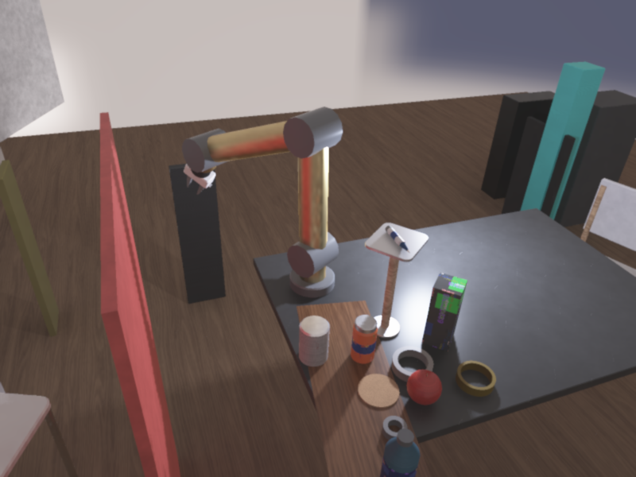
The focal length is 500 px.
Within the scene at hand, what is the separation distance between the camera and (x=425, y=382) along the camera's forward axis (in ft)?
3.698

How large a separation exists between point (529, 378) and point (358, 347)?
43.2 cm

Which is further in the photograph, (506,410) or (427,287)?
(427,287)

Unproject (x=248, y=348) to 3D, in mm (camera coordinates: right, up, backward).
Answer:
(-360, -569, -2577)

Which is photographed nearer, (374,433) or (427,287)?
(374,433)

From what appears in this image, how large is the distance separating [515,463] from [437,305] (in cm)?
125.2

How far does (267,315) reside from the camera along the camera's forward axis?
279.5 cm

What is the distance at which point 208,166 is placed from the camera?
1477mm

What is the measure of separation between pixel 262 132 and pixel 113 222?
59.9cm

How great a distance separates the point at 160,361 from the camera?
248.5 centimetres

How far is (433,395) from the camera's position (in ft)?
3.686

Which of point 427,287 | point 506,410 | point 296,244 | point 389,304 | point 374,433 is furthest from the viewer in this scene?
point 427,287

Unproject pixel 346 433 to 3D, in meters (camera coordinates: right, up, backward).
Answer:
(0.062, -0.427, -1.091)

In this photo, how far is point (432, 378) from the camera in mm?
1138

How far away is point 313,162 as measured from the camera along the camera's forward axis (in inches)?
50.03

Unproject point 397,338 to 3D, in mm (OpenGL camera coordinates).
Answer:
(215, -269, -1343)

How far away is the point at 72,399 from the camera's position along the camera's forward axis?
2276mm

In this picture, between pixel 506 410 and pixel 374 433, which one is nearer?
pixel 374 433

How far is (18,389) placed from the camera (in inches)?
91.10

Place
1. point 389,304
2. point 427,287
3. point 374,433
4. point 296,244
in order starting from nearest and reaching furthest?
point 374,433
point 389,304
point 296,244
point 427,287

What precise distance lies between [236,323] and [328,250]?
4.736 ft

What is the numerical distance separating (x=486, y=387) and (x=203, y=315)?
190.6 centimetres

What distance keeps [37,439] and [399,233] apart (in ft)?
6.043
